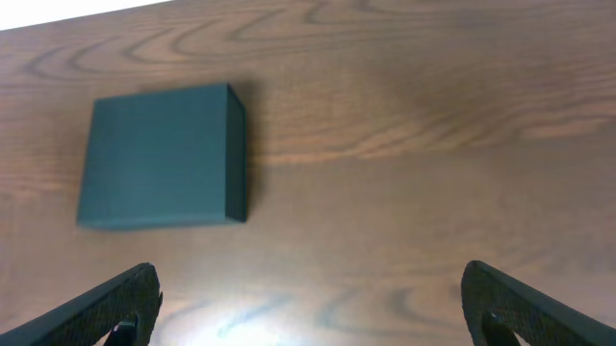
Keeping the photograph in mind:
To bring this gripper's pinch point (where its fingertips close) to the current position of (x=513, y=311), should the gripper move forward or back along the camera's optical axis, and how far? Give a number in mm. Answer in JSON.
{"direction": "back", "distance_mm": 22}

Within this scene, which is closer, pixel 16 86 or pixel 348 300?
pixel 348 300

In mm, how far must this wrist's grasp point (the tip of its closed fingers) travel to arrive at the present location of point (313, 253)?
344

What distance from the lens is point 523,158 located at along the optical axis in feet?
1.388

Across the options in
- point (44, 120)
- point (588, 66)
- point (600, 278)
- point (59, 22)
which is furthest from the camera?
point (59, 22)

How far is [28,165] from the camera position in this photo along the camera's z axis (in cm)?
52.7

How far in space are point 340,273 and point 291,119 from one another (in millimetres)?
237

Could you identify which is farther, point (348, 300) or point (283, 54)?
point (283, 54)

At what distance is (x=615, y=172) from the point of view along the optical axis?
1.323 ft

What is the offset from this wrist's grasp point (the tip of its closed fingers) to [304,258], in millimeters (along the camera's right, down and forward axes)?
(-1, 85, 335)

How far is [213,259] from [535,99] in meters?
0.514

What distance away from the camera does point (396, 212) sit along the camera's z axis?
42.8 cm

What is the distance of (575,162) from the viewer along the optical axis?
412mm

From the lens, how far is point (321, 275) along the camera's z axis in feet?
1.380

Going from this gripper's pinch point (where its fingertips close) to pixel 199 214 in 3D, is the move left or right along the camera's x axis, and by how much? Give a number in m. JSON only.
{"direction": "left", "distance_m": 0.129}

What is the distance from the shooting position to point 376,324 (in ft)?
1.301

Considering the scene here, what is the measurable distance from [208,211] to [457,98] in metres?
0.384

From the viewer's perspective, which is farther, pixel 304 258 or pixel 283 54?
pixel 283 54

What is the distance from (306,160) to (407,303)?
0.236 meters

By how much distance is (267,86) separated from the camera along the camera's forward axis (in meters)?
0.505

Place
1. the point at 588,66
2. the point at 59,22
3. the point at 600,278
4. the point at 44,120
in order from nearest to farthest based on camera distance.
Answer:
the point at 600,278 → the point at 588,66 → the point at 44,120 → the point at 59,22

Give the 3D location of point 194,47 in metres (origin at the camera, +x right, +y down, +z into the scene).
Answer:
(-0.193, -0.217, 0.544)

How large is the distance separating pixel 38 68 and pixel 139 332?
711mm

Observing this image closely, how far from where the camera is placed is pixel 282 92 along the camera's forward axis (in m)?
0.498

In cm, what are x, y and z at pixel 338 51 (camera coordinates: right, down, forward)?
(5.3, -19.4, 50.4)

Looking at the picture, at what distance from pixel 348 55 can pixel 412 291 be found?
1.188 feet

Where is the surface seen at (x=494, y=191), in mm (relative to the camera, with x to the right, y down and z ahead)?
(254, 28, 417)
